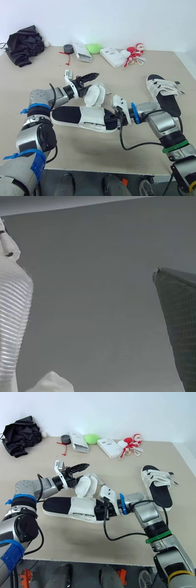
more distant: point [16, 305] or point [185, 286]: Point [16, 305].
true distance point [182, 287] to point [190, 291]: 0.5 centimeters.
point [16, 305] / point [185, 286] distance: 5.5 centimeters.
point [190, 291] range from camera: 8.8 centimeters.
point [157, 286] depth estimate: 11.3 centimeters.
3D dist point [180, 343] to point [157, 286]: 2.3 centimeters.
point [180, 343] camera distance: 9.7 centimeters.
